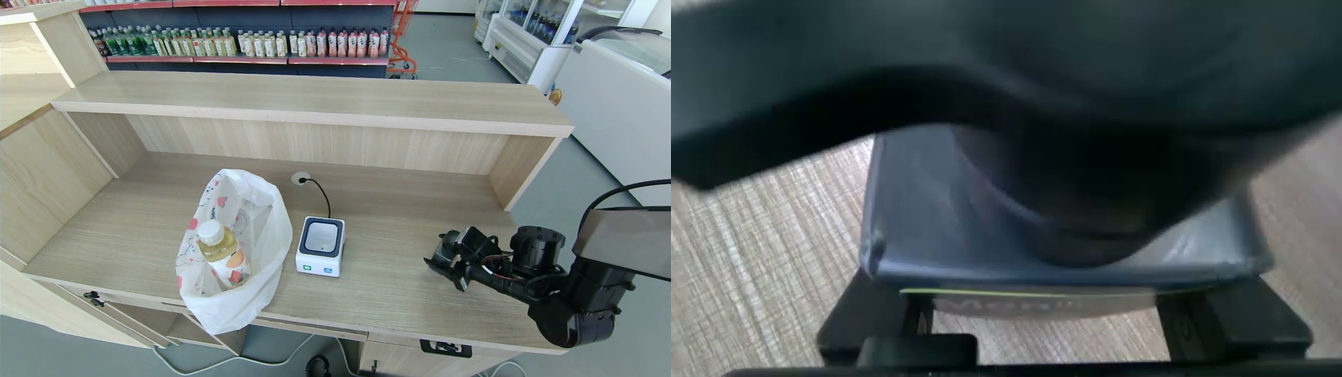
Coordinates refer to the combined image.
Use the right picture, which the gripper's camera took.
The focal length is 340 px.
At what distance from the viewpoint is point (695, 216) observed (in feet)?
0.40

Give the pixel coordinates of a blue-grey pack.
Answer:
(1070, 275)

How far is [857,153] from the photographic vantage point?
148 mm

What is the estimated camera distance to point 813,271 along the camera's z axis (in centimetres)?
12.4

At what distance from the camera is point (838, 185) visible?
0.14 metres

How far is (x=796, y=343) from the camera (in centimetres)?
11.4

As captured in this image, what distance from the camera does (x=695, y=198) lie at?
0.12 m

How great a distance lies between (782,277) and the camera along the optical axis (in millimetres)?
121

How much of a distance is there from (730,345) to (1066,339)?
11.9 centimetres

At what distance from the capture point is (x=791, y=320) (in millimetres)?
116

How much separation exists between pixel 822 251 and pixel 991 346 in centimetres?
7.3

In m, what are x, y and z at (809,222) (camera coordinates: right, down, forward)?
(-0.075, 0.013, 0.131)

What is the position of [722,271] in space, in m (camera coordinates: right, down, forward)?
(-0.098, 0.029, 0.117)

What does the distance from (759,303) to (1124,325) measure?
0.464 feet
